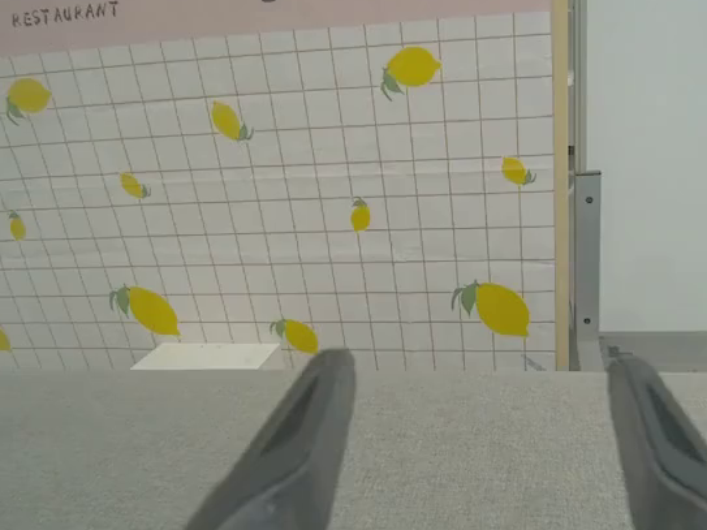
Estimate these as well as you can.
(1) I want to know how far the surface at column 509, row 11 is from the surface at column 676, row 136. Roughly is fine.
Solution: 14 inches
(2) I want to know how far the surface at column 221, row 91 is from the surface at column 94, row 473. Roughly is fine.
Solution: 27 inches
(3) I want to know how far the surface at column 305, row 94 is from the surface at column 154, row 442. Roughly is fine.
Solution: 25 inches
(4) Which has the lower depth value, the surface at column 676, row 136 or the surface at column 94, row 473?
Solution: the surface at column 94, row 473
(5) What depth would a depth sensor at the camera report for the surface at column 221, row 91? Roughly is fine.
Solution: 39 inches
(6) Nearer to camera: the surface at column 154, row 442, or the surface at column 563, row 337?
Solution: the surface at column 154, row 442
